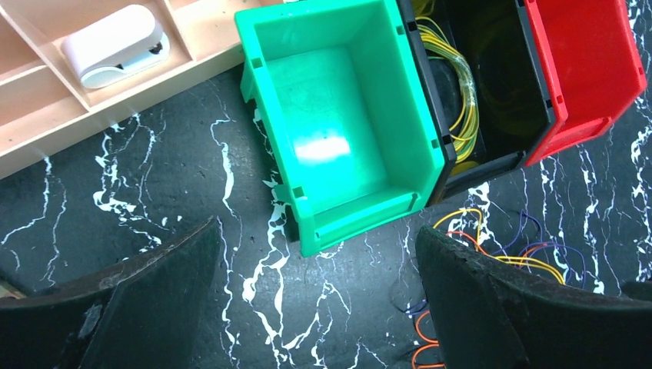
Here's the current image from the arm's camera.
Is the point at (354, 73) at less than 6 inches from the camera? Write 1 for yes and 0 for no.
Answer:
0
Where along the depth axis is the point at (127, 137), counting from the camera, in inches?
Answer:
10.5 inches.
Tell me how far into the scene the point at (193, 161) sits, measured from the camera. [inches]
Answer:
11.0 inches.
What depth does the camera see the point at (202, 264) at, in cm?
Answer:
12.8 centimeters.
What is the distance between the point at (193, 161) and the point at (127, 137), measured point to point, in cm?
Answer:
5.4 centimeters.
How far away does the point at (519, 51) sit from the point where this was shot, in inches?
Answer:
11.3 inches.
